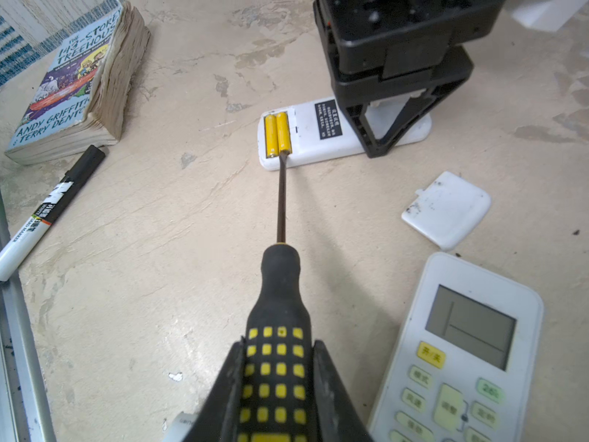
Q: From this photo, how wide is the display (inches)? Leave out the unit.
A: 1.0
